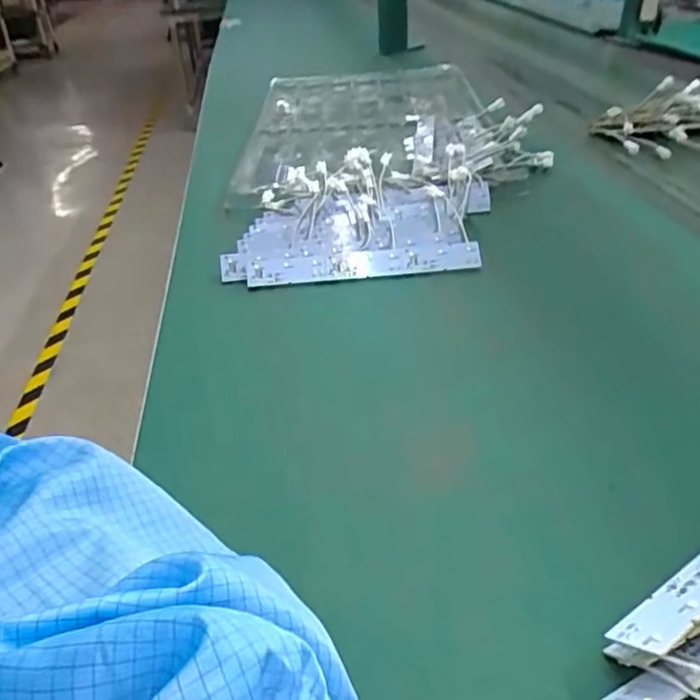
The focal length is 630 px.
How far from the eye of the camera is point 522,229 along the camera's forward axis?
1.954ft

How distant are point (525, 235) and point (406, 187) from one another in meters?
0.128

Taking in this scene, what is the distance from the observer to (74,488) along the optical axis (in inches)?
10.29

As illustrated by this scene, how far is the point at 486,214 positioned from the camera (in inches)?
24.46

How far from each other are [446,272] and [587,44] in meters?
1.117

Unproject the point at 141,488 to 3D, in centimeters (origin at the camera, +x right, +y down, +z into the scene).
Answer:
(-9.7, 6.4, 29.2)

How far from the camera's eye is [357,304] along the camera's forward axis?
52.7cm

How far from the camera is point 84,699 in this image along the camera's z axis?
16.7 cm

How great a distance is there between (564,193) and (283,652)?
0.577 meters

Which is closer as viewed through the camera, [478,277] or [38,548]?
[38,548]

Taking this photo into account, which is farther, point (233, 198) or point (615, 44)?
point (615, 44)

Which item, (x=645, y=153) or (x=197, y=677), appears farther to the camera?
(x=645, y=153)

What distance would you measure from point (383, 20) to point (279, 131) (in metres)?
0.585

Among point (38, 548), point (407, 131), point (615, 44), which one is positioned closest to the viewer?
point (38, 548)

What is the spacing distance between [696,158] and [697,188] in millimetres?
75

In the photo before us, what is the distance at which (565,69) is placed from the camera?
1.397 m

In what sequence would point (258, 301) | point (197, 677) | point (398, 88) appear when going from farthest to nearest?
point (398, 88) → point (258, 301) → point (197, 677)

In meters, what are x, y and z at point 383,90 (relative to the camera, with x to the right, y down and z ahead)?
(0.057, -0.436, 1.064)

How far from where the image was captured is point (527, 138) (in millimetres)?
704

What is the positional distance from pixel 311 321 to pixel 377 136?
436 millimetres

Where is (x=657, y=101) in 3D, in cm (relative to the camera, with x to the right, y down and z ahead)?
(38.7, -31.2, 79.5)

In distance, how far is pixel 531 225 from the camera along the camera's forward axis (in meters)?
0.598

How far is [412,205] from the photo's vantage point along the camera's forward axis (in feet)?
1.981
